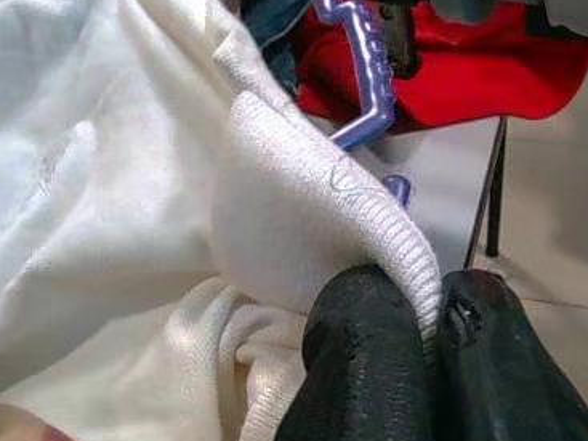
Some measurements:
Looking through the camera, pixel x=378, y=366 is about 65mm away.
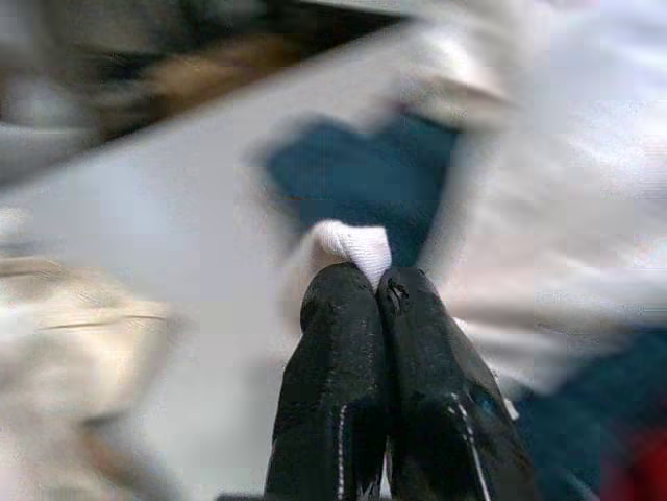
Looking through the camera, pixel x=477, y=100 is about 264mm away.
